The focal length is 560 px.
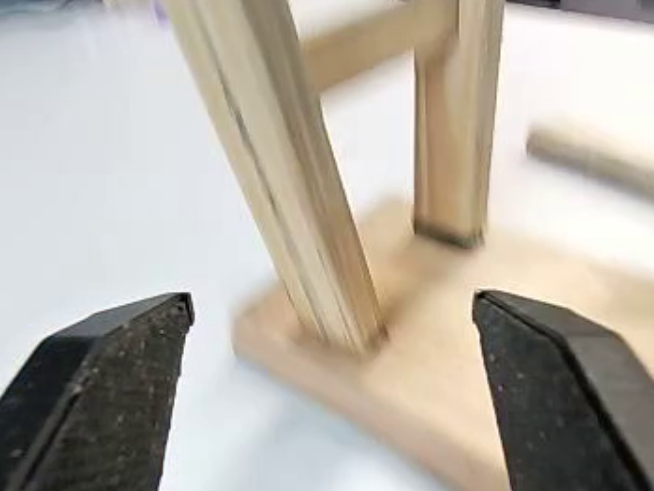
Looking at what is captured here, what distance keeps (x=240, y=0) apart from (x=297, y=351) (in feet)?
0.458

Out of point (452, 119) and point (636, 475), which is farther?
point (452, 119)

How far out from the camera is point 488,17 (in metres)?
0.234

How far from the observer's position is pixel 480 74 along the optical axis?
247 millimetres

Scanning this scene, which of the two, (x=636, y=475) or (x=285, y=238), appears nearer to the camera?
(x=636, y=475)

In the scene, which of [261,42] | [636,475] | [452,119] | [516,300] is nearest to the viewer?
[636,475]

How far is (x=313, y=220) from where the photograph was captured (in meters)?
0.195

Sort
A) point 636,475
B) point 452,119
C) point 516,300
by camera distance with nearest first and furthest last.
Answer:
point 636,475
point 516,300
point 452,119

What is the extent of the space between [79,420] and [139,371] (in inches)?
0.71

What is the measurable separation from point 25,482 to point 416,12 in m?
0.207

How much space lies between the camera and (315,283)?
215 millimetres

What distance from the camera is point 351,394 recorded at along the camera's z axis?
221 millimetres

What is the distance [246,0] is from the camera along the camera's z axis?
15.1 cm

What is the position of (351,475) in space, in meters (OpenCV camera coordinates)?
(0.010, 0.090, 0.218)

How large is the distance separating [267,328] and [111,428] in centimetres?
17.9

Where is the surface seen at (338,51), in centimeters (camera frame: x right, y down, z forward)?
(0.4, -6.4, 19.1)

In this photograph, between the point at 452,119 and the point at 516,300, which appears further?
the point at 452,119

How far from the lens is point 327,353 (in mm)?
234

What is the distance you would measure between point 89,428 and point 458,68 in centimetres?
22.2

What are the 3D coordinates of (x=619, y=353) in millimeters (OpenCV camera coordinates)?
(35, 13, 68)

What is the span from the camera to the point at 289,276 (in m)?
0.221

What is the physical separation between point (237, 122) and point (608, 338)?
0.453 ft

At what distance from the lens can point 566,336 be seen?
7.1 centimetres
